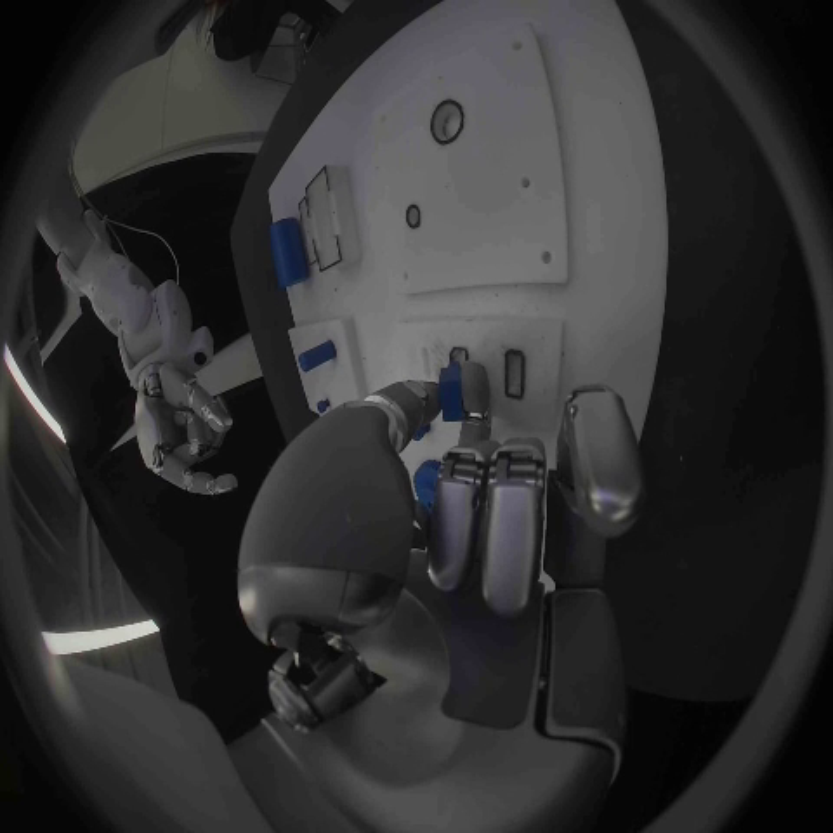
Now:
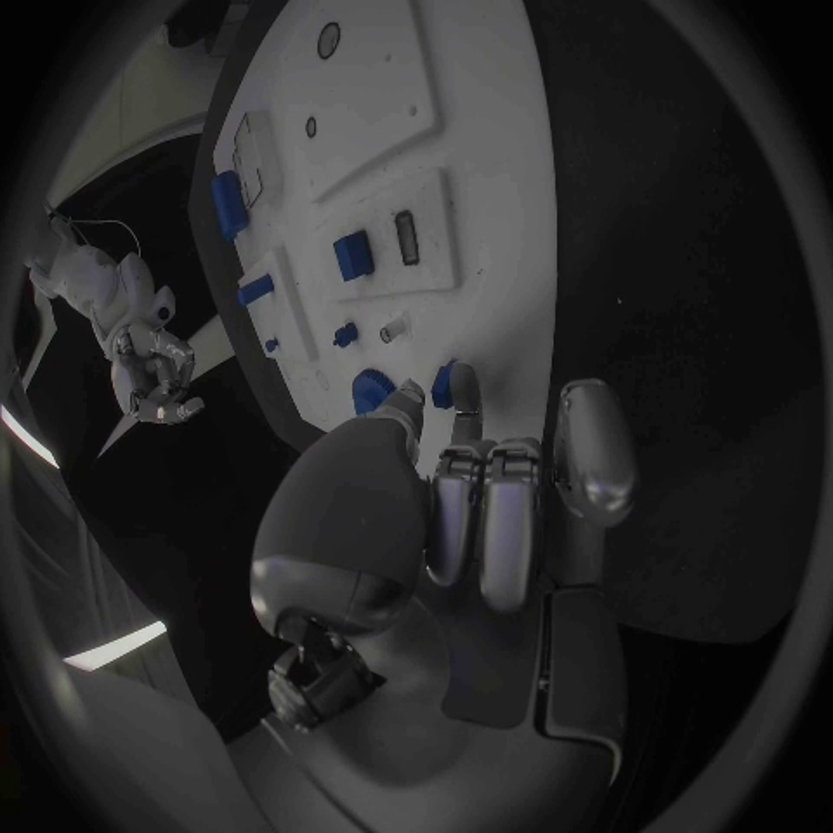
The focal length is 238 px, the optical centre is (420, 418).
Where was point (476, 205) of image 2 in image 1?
[585, 364]
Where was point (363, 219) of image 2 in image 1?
[467, 339]
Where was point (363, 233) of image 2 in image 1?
[464, 351]
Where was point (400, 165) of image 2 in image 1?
[514, 297]
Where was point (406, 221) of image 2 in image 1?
[517, 359]
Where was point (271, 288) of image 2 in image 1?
[333, 356]
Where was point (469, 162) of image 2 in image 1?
[587, 323]
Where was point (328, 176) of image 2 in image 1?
[430, 277]
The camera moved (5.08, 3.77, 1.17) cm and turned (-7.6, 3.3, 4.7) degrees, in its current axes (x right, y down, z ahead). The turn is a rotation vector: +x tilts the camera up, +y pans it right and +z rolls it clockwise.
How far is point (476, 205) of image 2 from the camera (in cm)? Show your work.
Same point in image 1: (585, 364)
Lens distortion: too large to triangulate
Depth by eye ≈ 9.4 cm
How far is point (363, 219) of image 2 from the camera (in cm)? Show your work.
Same point in image 1: (467, 339)
Lens distortion: too large to triangulate
Depth by eye ≈ 12.2 cm
